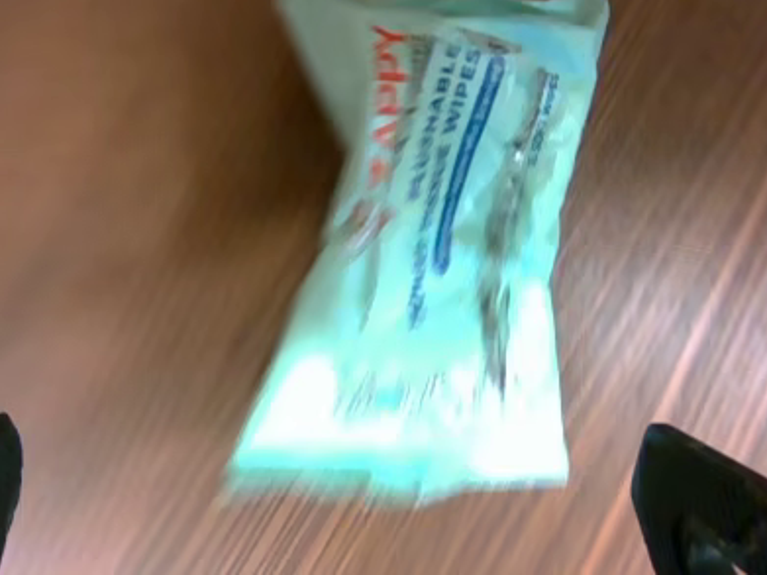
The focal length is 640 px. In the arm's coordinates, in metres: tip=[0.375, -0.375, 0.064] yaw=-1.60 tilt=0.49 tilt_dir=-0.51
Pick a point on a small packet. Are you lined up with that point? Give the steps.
Small packet: pixel (405, 415)
Where the gripper would land: (281, 385)
Offset right in the picture ~ 0.027 m
Offset up in the picture ~ -0.007 m
Picture right, in the arm's axes = (cos(yaw), sin(yaw)) = (cos(-1.60), sin(-1.60)) = (-0.029, -1.000)
Picture up, in the arm's axes = (-sin(yaw), cos(yaw)) = (1.000, -0.029)
Move = offset right * picture right + offset up * picture up = 0.027 * (-0.029, -1.000) + (-0.007) * (1.000, -0.029) = (-0.008, -0.027) m
New position = tip + move = (0.375, -0.375) + (-0.008, -0.027) = (0.367, -0.402) m
Distance to move = sqrt((-0.008)**2 + (-0.027)**2) = 0.028 m
Lined up (within 0.02 m)? 0.028 >= 0.02, so no
